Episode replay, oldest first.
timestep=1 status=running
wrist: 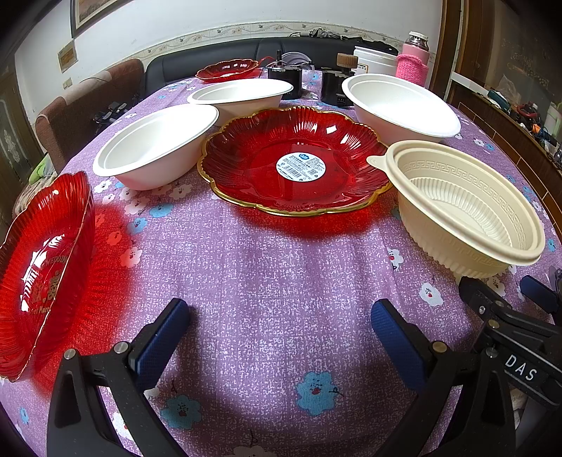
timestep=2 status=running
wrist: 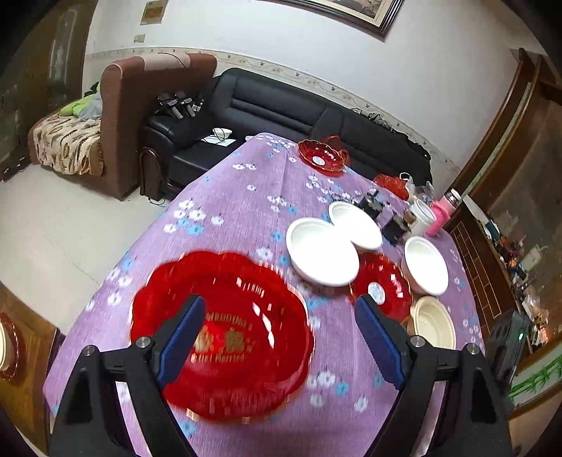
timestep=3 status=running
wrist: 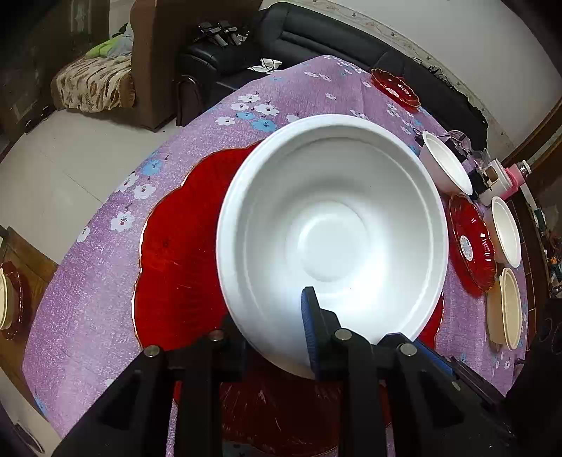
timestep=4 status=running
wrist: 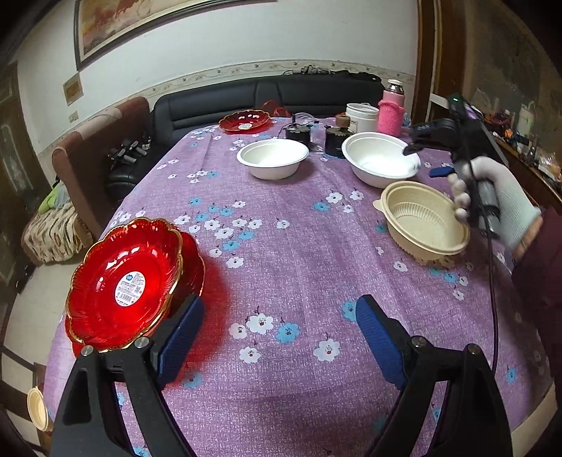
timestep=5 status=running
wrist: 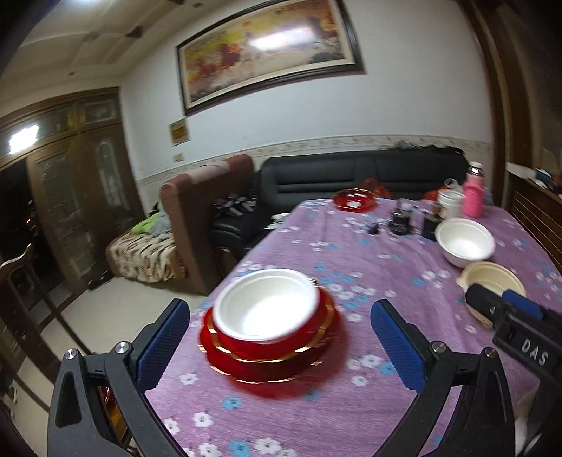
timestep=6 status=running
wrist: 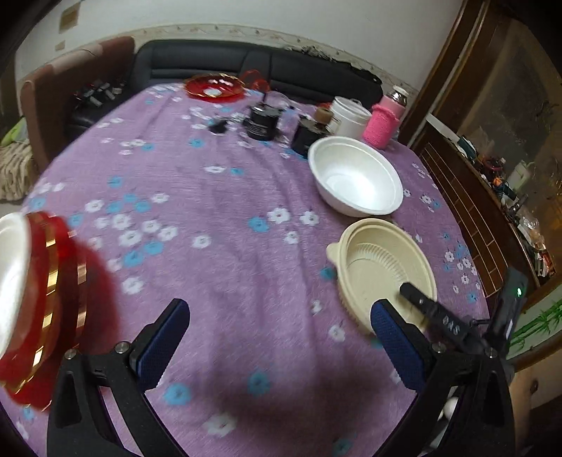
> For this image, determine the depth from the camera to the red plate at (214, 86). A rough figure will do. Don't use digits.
nineteen inches
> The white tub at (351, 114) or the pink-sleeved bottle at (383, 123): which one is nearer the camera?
the white tub
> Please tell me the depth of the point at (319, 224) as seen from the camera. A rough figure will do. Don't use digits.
eleven inches
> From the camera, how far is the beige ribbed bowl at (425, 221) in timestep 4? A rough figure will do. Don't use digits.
twelve inches
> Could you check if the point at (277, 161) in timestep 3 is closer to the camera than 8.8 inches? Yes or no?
yes
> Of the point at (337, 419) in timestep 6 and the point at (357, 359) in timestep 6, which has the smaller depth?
the point at (337, 419) in timestep 6
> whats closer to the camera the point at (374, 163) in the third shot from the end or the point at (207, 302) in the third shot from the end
the point at (207, 302) in the third shot from the end
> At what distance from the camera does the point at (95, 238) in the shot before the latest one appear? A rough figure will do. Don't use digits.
eighty-four inches
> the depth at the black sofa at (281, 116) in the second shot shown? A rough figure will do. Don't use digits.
fifty-two inches
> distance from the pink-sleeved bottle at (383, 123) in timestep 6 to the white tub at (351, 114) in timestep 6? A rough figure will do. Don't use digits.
seven inches
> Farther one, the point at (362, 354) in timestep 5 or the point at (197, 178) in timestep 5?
the point at (197, 178) in timestep 5
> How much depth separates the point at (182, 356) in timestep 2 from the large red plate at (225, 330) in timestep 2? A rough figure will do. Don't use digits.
seven inches
